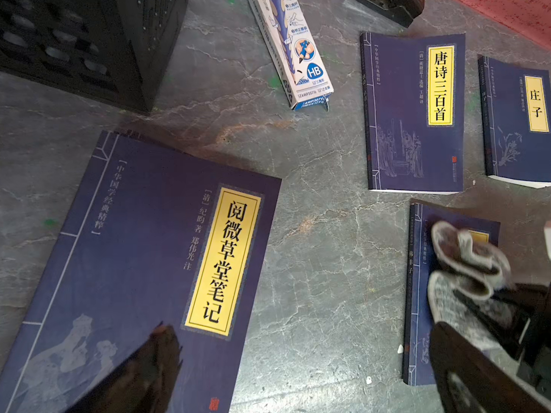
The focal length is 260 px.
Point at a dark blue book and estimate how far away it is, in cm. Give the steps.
Location: (523, 150)
Opposite edges: (518, 66), (526, 185)
Size in the image = √((526 - 518)² + (185 - 66)²) = 119 px
Physical size ≈ 19.0 cm
Distance = focal length × physical size / size in the image = 260 × 19.0 / 119 = 41.5 cm
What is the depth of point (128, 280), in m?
0.17
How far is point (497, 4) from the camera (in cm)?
45.1
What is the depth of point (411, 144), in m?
0.32
